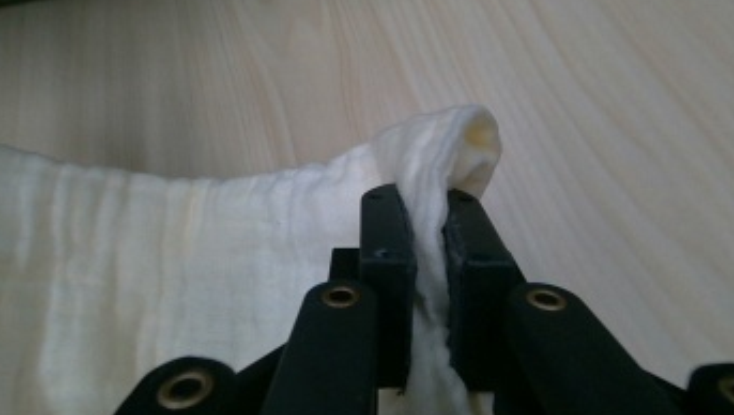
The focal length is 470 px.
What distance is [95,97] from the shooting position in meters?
0.224

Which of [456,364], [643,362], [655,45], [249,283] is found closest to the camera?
[456,364]

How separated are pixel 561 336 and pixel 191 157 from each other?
18.2 cm

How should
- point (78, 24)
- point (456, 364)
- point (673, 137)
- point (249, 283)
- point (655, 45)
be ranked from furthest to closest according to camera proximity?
point (78, 24) > point (655, 45) > point (673, 137) > point (249, 283) > point (456, 364)

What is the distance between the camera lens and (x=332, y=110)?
21.3 centimetres

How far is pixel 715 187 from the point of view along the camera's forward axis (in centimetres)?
18.8

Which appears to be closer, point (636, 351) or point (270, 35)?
point (636, 351)

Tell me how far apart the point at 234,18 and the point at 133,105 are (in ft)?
0.230

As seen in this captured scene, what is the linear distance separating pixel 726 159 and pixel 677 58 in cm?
5.6

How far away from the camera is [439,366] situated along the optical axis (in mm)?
84

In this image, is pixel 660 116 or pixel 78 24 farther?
pixel 78 24

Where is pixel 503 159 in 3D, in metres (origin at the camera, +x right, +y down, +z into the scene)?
(0.059, -0.021, 0.198)

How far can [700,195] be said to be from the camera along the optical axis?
187mm

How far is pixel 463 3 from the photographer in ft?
0.785

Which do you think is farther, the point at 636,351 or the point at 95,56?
the point at 95,56

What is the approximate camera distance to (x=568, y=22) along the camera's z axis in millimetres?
230

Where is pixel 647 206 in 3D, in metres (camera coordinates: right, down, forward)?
(0.113, 0.000, 0.186)

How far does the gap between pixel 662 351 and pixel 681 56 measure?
0.468 feet

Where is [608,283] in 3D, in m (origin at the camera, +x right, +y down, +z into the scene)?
(0.091, 0.028, 0.174)

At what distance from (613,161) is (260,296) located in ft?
0.507

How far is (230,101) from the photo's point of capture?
21.9 centimetres

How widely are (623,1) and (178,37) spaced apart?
0.232 metres

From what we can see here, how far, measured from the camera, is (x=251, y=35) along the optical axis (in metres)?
0.236
